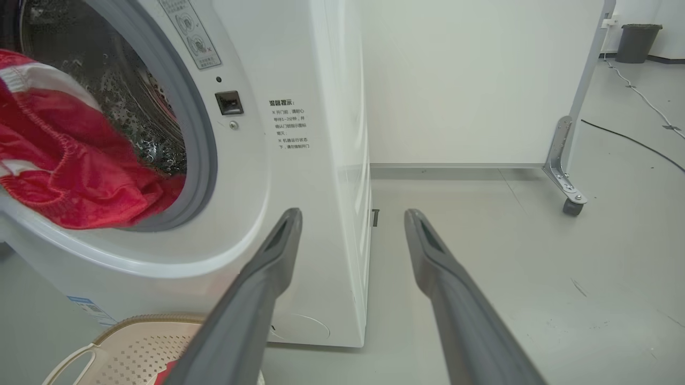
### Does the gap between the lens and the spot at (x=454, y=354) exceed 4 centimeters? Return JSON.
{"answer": true}

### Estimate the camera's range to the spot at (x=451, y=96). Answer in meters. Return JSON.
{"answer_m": 0.704}

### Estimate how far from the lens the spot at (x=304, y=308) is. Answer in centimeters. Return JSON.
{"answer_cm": 39.6}

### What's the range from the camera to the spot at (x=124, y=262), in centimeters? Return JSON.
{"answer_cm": 39.1}

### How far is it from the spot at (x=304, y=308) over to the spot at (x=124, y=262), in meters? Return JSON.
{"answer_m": 0.283}

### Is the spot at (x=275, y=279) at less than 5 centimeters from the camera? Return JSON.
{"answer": false}

